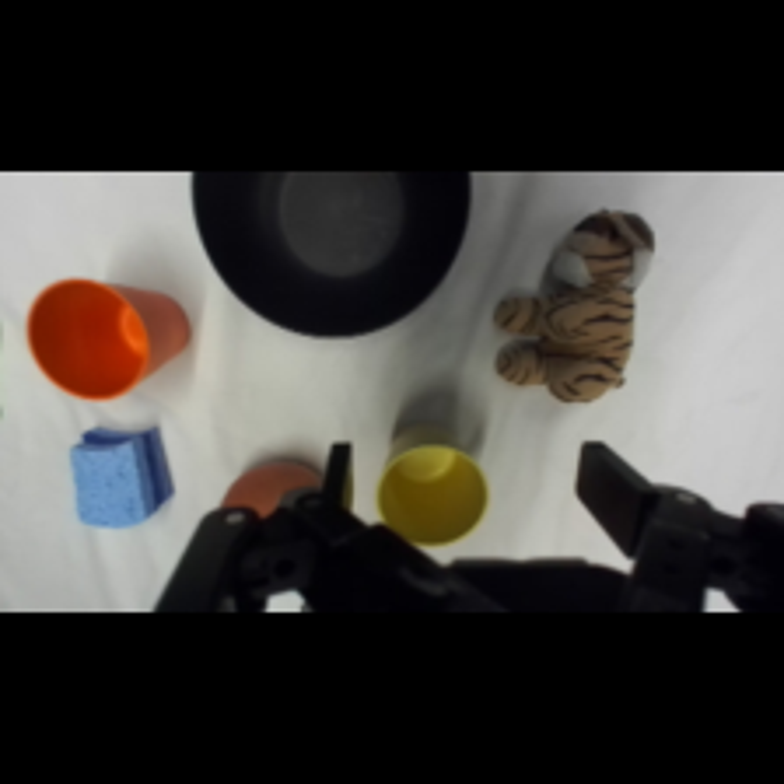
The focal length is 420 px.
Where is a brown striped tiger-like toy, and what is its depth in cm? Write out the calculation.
Location: (582, 330)
Edges: (551, 390), (589, 219)
Apparent size = √((589 − 551)² + (390 − 219)²) = 175 px
Actual size ≈ 11.9 cm
Distance = focal length × actual size / apparent size = 420 × 11.9 / 175 = 28.6 cm
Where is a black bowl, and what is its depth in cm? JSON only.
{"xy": [323, 253], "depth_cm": 33.0}
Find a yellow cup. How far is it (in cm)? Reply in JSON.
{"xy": [432, 495], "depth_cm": 35.5}
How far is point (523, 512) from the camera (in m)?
0.386
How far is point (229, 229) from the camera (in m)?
0.292
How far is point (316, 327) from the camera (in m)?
0.291
